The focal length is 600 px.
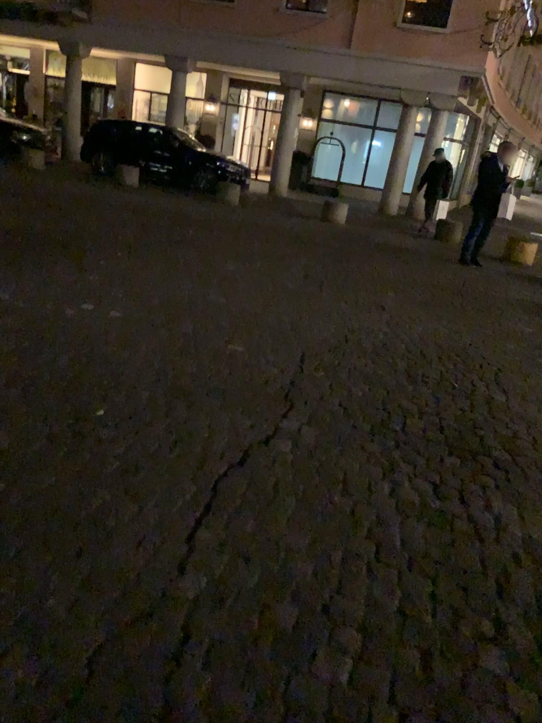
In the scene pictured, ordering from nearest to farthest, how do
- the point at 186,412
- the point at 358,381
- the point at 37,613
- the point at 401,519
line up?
the point at 37,613
the point at 401,519
the point at 186,412
the point at 358,381

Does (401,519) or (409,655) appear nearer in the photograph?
(409,655)

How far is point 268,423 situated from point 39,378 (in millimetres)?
1067

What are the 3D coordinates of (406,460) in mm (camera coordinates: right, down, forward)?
(599, 468, 2635)

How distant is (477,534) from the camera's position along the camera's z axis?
2180mm

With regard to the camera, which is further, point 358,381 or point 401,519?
point 358,381

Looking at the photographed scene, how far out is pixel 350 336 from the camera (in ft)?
14.0

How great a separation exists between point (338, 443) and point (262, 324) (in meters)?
1.66

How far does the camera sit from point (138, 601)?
1.59 m

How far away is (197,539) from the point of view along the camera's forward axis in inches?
74.0

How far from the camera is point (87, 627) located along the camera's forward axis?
1487 millimetres

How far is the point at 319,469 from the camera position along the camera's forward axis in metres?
2.43

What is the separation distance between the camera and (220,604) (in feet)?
5.36

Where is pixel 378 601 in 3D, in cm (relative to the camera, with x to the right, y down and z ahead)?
(32, 72, 175)

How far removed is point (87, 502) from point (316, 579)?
77cm

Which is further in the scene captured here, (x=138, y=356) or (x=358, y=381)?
(x=358, y=381)

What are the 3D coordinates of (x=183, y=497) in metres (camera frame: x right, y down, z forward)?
(-0.30, 0.50, 2.08)

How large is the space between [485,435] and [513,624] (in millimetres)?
1417

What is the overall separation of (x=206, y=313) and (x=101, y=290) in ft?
2.53

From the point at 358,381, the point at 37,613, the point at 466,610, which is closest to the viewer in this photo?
the point at 37,613

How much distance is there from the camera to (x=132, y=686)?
1354 mm

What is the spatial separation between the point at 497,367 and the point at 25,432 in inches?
123

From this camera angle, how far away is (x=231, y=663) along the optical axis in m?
1.46
